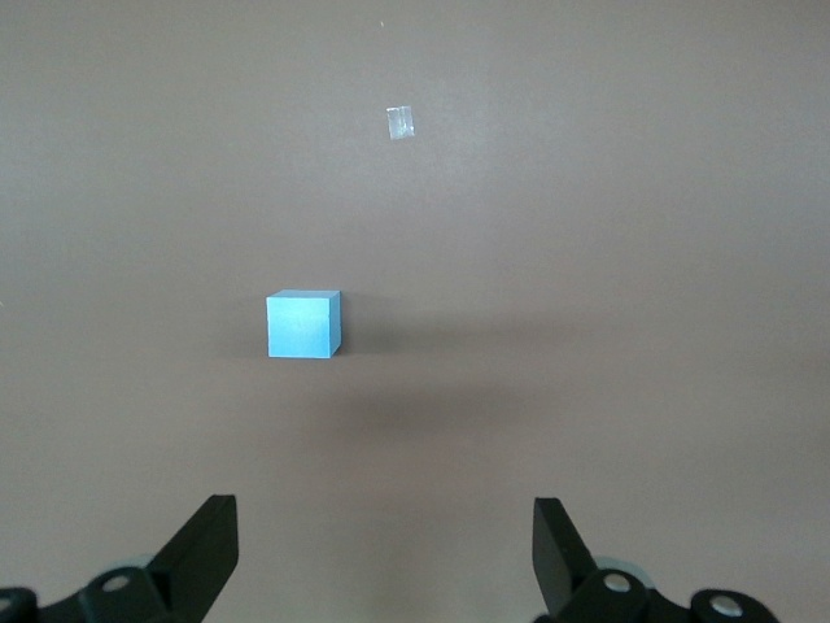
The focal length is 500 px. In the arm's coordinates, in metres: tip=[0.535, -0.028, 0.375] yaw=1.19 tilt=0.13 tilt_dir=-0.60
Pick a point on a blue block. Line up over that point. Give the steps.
Blue block: at (304, 317)
Where the gripper would land: (418, 300)
Error right in the image: about -0.108 m
Error up in the image: about -0.004 m
Image right, in the arm's axes = (cos(yaw), sin(yaw)) = (cos(1.19), sin(1.19)) = (0.372, 0.928)
Image up, in the arm's axes = (-sin(yaw), cos(yaw)) = (-0.928, 0.372)
Move = error right * image right + error up * image up = -0.108 * (0.372, 0.928) + (-0.004) * (-0.928, 0.372) = (-0.036, -0.102) m
Goal = tip + move = (0.535, -0.028) + (-0.036, -0.102) = (0.499, -0.130) m
Length of the move = sqrt((-0.036)^2 + (-0.102)^2) = 0.108 m
Lined up already (within 0.02 m)? 0.108 >= 0.02, so no
